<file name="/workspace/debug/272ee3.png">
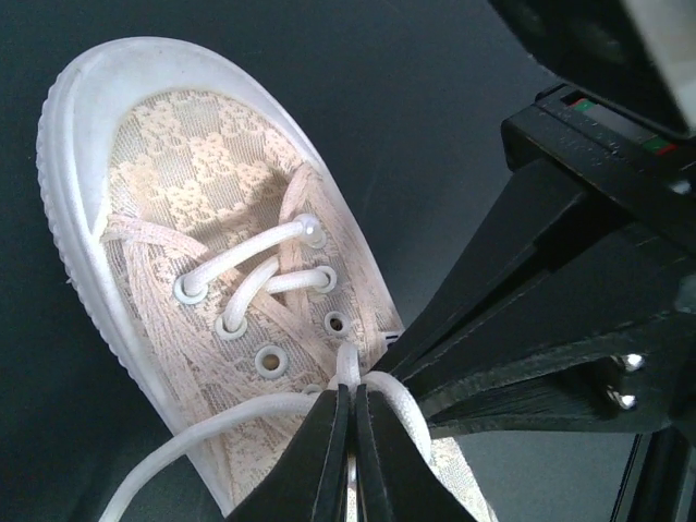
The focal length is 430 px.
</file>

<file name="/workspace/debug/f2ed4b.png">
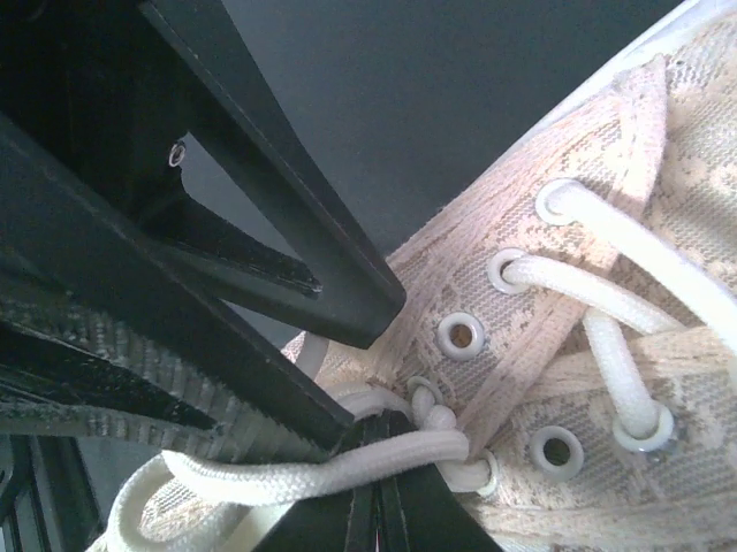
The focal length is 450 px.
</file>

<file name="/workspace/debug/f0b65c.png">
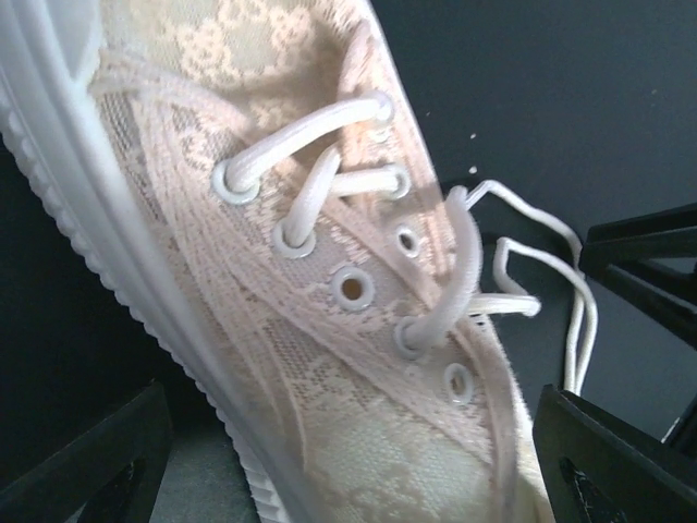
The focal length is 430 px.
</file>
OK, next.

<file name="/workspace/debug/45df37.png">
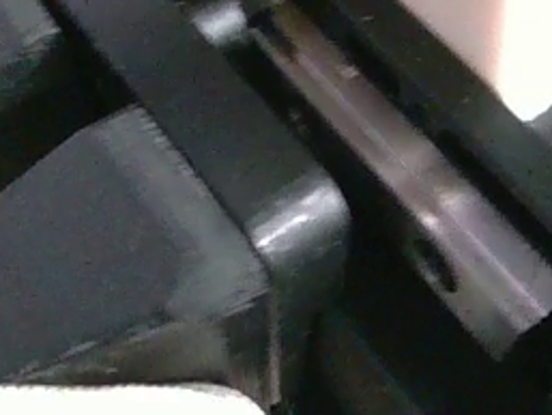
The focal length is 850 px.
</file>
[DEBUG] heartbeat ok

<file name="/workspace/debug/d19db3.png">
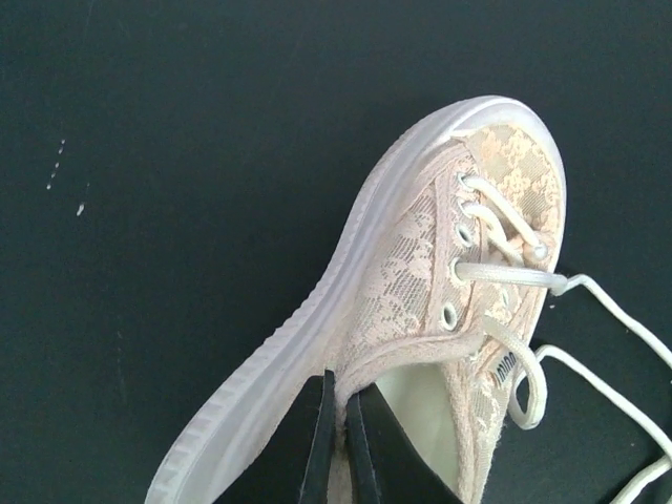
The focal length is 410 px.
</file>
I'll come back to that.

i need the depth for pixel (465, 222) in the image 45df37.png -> 7.4 centimeters
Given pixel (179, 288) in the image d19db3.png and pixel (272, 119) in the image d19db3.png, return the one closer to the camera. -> Pixel (179, 288) in the image d19db3.png
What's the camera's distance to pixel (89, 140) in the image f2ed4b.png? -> 8.3 centimeters
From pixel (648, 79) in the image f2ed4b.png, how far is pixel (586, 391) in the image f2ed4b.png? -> 5.6 centimeters
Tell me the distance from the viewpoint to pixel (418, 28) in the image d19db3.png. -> 27.9 centimeters
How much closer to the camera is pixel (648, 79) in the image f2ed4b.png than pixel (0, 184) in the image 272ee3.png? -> 7.1 centimeters
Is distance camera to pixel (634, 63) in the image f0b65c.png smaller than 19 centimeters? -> No
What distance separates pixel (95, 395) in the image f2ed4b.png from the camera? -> 6.5 centimeters
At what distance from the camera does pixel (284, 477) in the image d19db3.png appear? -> 5.3 centimeters
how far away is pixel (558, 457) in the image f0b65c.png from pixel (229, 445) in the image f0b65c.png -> 8.8 centimeters
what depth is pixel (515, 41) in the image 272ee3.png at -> 31.6 centimeters
